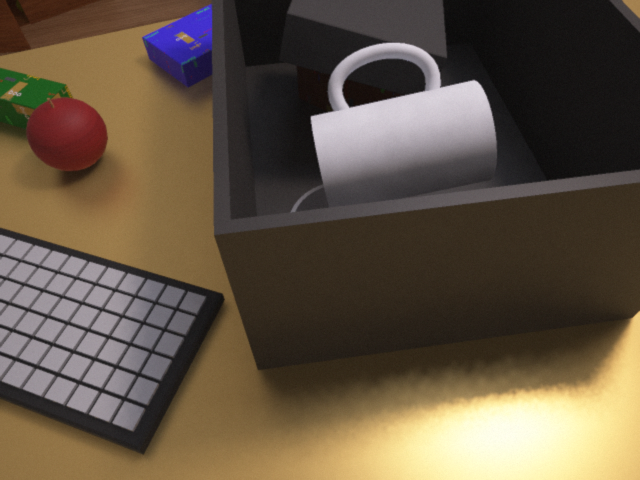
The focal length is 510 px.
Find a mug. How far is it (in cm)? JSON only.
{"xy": [403, 136], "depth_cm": 32.0}
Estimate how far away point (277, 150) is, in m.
0.53
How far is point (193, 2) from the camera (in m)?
2.16
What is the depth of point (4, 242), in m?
0.45
